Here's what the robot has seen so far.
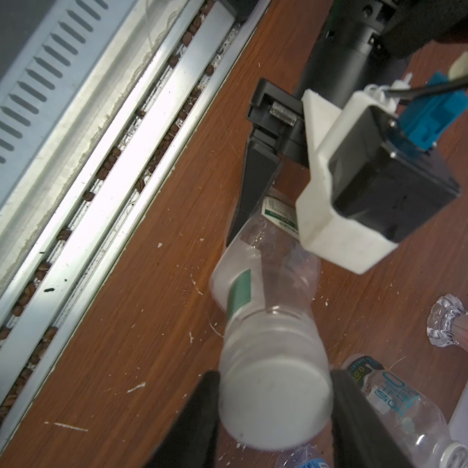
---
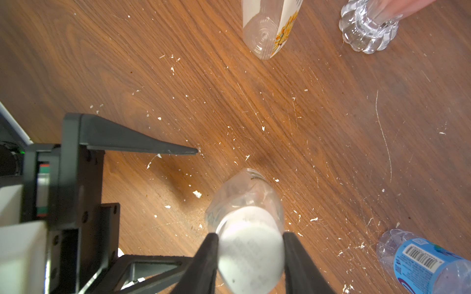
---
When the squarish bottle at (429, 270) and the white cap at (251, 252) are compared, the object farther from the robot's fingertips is the squarish bottle.
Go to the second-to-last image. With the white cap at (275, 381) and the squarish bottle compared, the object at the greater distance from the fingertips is the squarish bottle.
